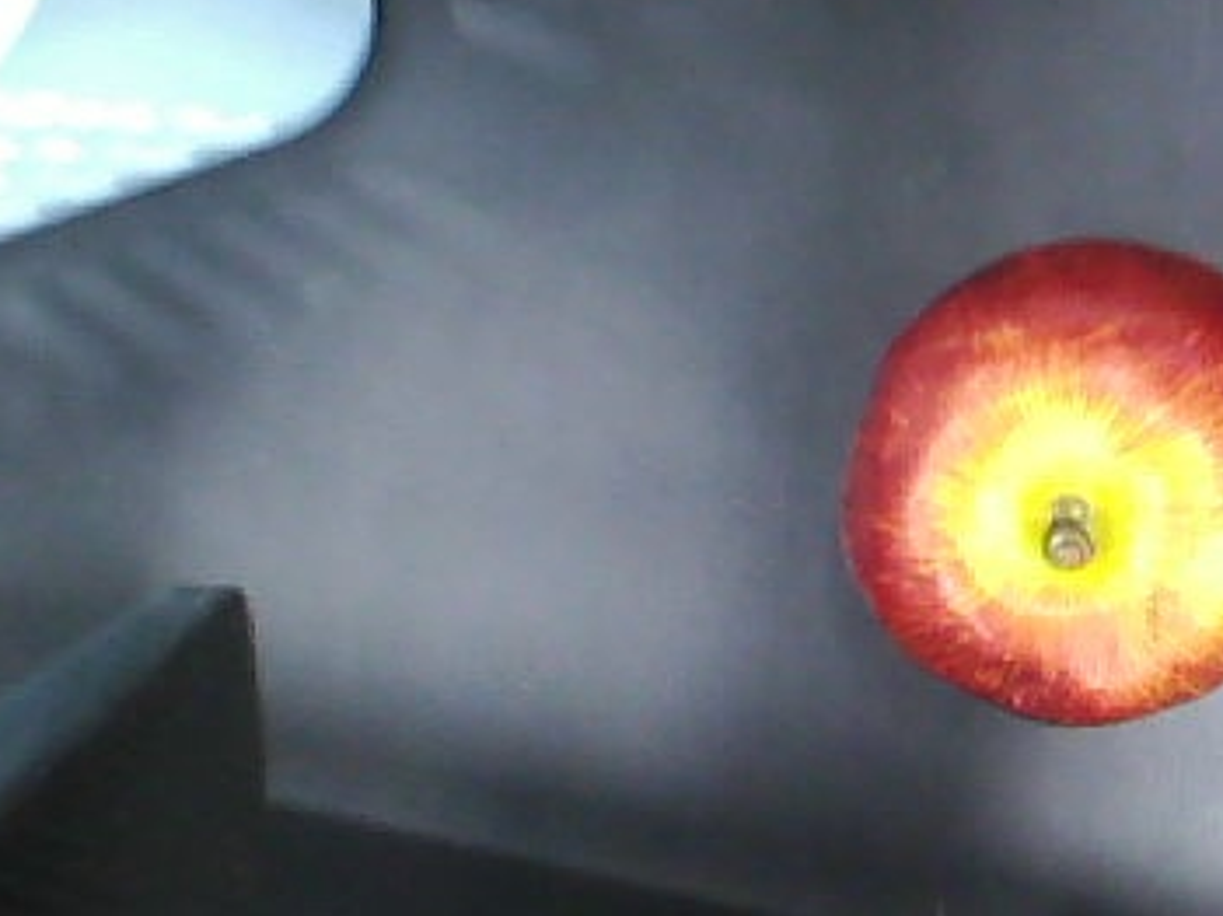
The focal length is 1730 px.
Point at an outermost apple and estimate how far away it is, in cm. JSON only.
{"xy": [1084, 519], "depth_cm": 24.1}
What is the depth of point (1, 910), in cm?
8.4
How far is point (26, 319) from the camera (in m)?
0.364
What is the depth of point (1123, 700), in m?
0.246
